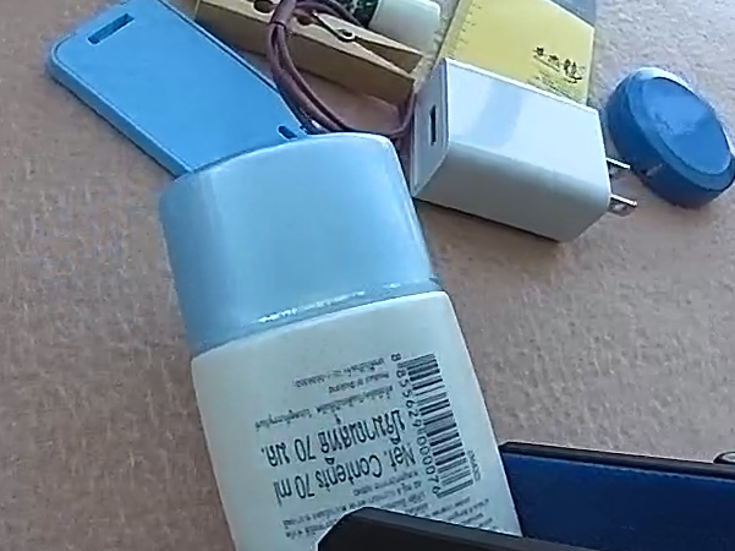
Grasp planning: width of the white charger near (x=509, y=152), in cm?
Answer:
5.1 centimetres
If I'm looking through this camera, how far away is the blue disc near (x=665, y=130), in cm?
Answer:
21.5 centimetres
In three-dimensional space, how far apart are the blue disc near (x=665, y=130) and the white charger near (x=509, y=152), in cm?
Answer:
7.7 centimetres
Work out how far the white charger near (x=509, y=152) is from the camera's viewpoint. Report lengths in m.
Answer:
0.170 metres
